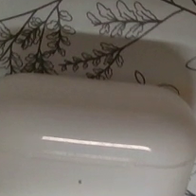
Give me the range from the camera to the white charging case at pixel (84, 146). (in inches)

The depth is 3.5 in.

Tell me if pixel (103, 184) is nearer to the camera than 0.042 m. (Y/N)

N

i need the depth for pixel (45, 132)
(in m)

Estimated at 0.090 m.

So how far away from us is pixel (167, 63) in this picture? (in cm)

Looks like 10.0 cm.

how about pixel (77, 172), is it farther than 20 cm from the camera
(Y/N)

N

